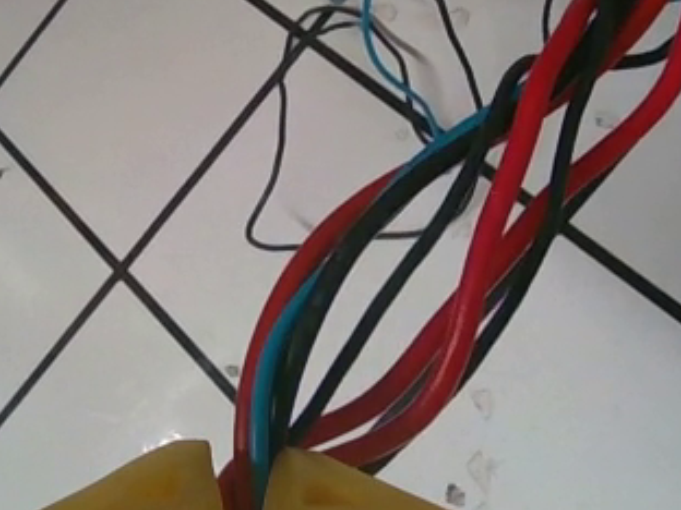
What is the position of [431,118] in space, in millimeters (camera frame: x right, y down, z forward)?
(26, -41, 260)

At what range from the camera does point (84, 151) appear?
0.303 m

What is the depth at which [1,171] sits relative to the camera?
315 mm

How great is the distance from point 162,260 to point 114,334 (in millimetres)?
30

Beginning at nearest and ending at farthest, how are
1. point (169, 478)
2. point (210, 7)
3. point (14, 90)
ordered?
point (169, 478)
point (210, 7)
point (14, 90)

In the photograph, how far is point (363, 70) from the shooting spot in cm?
27.0

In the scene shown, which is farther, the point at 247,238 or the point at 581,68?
the point at 247,238

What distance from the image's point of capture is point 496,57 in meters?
0.257

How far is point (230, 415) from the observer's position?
0.266 meters

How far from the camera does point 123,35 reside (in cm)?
30.6

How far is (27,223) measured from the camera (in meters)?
0.306

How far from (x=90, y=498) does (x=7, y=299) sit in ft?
0.805

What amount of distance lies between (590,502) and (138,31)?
0.689ft

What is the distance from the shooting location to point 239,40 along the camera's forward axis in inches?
11.35

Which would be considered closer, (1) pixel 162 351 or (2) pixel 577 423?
(2) pixel 577 423

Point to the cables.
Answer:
(514, 173)

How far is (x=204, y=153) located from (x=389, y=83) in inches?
2.61

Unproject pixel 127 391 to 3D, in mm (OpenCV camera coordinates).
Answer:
(-70, 44, 279)
